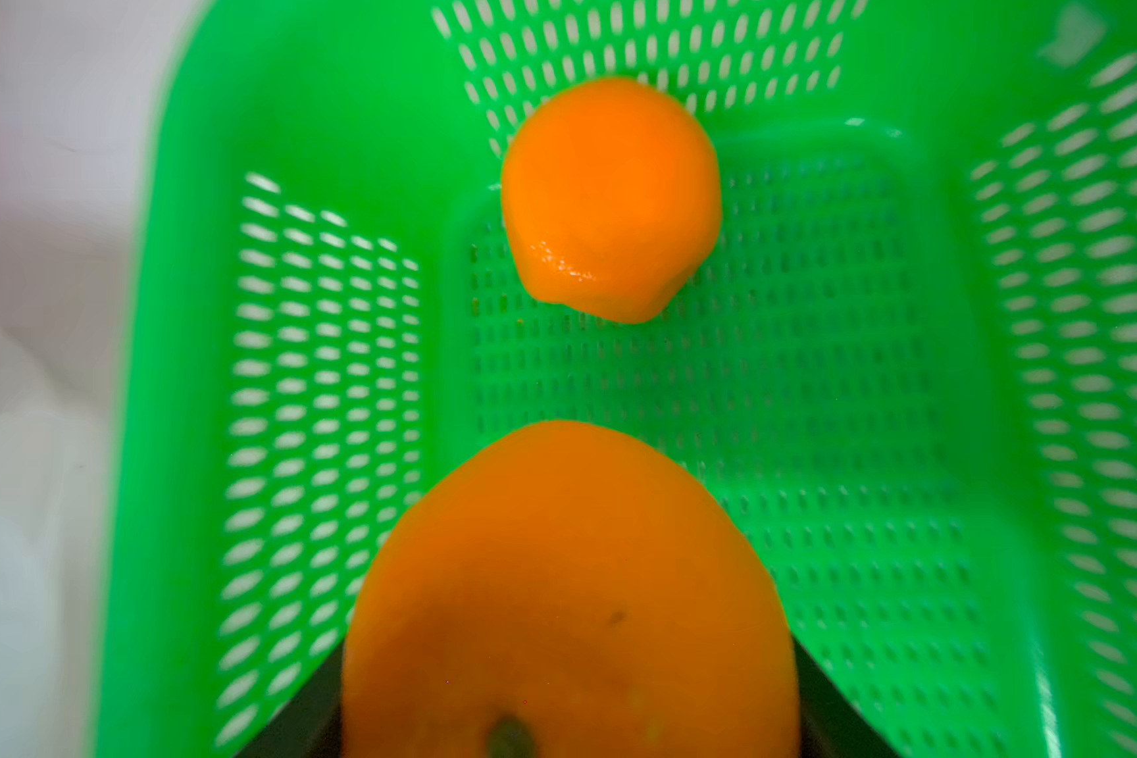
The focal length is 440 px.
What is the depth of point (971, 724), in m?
0.139
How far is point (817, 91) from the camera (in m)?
0.166
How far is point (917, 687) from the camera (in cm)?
14.3
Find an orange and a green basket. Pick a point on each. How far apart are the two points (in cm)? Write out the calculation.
Orange: at (612, 205), depth ≈ 13.4 cm
Green basket: at (906, 375), depth ≈ 15.8 cm
Offset across the image ≈ 11.8 cm
Depth offset = 15.8 − 13.4 = 2.4 cm
Straight-line distance = √(offset across the image² + depth offset²) = √(11.8² + 2.4²) = 12.0 cm
